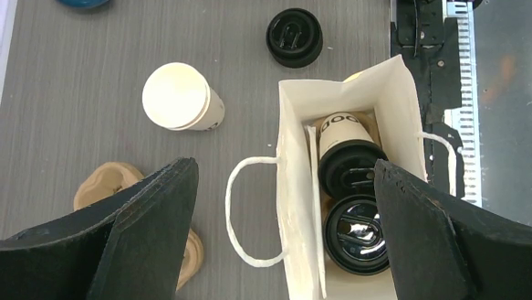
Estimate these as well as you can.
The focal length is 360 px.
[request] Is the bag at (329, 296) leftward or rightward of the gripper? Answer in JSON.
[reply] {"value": "right"}
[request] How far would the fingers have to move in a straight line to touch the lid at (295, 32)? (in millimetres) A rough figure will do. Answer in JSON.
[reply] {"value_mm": 435}
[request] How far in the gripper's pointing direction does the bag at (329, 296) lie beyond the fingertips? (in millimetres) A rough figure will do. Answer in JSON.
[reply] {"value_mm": 9}
